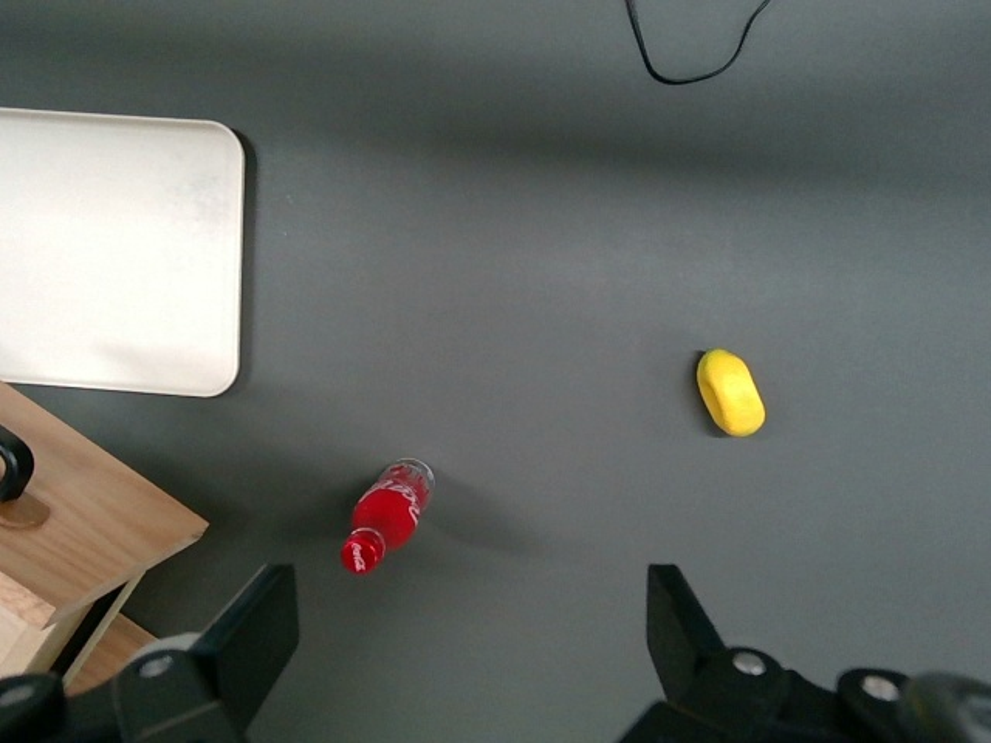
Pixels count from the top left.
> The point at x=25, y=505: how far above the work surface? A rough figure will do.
approximately 0.26 meters
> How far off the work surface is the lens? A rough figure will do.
approximately 0.60 meters
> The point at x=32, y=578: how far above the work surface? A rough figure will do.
approximately 0.30 meters
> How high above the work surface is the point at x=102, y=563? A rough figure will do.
approximately 0.26 meters
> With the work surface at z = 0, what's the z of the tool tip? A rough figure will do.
approximately 0.45 meters
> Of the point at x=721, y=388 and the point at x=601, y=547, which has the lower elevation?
the point at x=601, y=547
